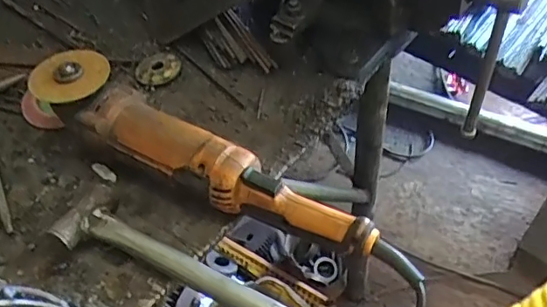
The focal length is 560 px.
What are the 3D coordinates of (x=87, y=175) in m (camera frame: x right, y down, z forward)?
(-0.196, 0.024, 0.591)

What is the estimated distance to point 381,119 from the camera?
908mm

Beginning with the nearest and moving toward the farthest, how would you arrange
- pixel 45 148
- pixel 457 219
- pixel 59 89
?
pixel 59 89 → pixel 45 148 → pixel 457 219

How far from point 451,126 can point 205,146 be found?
1.389 m

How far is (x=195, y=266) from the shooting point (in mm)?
480

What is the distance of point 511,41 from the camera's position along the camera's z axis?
139.4 cm

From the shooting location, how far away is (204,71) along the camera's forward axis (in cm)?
68.6

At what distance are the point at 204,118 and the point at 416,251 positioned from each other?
1000 millimetres

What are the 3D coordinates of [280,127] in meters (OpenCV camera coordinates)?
(0.008, -0.028, 0.607)

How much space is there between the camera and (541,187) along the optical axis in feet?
5.226

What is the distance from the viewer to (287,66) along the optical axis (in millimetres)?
662

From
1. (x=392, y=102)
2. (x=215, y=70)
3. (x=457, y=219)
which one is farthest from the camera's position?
(x=392, y=102)

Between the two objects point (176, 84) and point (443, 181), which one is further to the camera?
point (443, 181)

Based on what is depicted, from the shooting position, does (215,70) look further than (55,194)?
Yes

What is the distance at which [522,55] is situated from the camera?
1.368 metres

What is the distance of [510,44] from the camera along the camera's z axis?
4.542 ft

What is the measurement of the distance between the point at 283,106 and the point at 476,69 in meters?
0.960

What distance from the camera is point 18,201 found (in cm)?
57.3

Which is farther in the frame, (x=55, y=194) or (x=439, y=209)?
(x=439, y=209)

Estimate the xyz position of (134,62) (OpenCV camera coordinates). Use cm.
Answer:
(-17.4, -11.4, 69.8)

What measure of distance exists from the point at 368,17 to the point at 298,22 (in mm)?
82

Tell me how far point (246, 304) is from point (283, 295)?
0.766 meters

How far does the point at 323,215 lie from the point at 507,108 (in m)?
1.370
